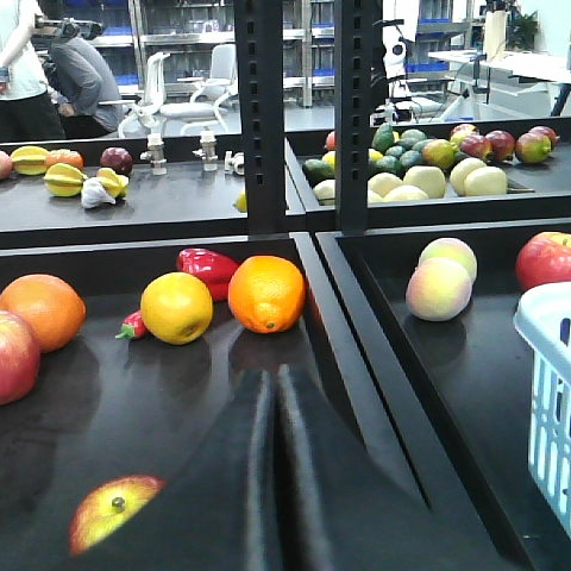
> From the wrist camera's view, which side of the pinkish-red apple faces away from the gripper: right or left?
Left
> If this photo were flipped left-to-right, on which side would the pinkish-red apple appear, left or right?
Right
